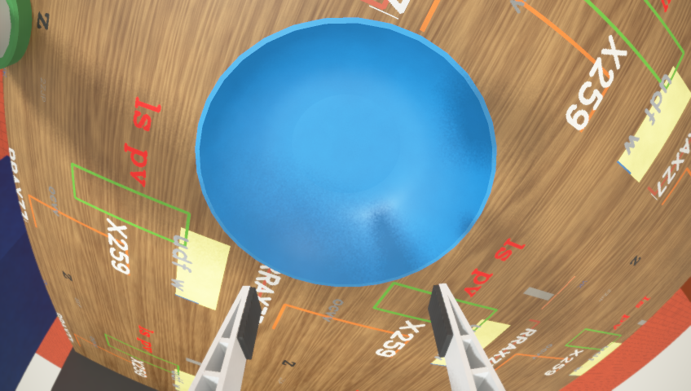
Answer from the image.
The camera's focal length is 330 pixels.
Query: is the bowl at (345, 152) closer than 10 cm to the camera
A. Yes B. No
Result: B
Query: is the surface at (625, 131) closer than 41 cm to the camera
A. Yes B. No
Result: A
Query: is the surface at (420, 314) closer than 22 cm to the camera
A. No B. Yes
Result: A
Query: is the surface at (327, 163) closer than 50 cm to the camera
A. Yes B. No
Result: A
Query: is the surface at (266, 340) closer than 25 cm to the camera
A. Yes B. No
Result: B
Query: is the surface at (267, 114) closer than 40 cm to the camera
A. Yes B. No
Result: A
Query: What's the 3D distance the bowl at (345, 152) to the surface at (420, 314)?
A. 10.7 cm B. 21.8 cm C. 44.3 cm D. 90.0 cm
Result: B
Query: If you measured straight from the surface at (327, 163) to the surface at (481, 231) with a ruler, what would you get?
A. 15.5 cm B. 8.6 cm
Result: A
